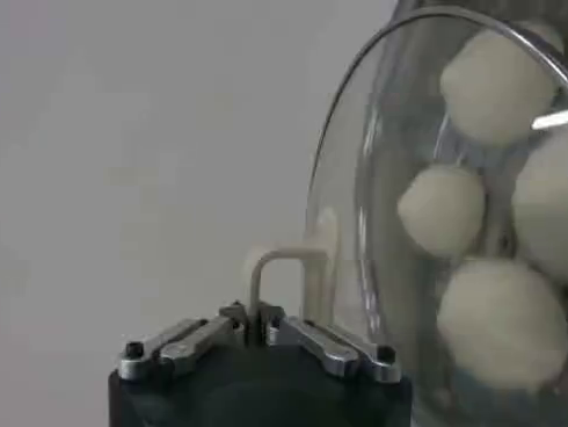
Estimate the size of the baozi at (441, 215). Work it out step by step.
True size ≈ 7.4 cm
Edges: (441, 165), (441, 257)
Size in the image = 257 − 165 = 92 px
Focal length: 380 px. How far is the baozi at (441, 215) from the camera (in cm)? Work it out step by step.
Depth = focal length × true size ÷ size in the image = 380 × 7.4 ÷ 92 = 30.6 cm
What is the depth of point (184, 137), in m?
0.544
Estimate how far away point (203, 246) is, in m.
0.550
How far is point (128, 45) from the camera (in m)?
0.536
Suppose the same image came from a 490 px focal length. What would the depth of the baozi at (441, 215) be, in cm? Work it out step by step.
Depth = focal length × true size ÷ size in the image = 490 × 7.4 ÷ 92 = 39.4 cm
